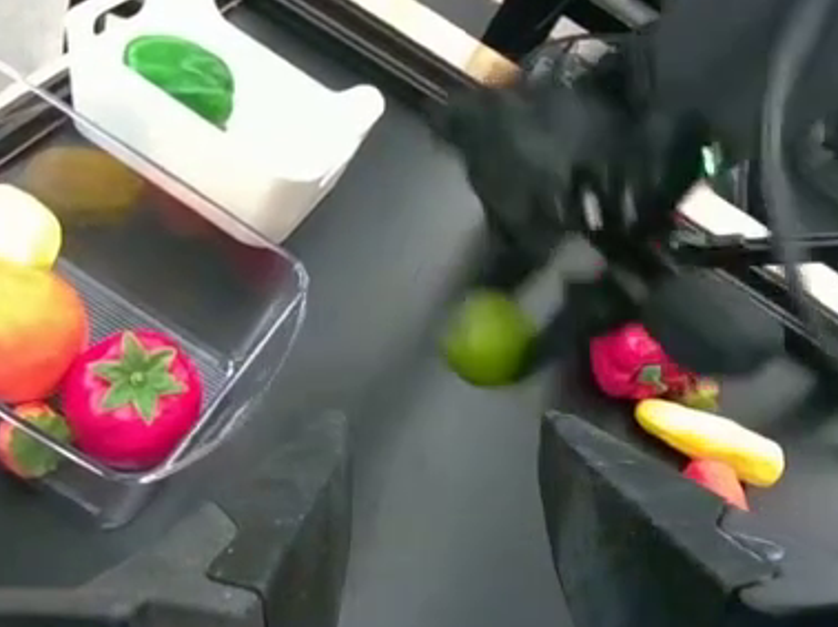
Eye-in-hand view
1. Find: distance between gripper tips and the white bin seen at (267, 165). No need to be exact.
Around 37 centimeters
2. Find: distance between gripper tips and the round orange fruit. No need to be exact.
Around 30 centimeters
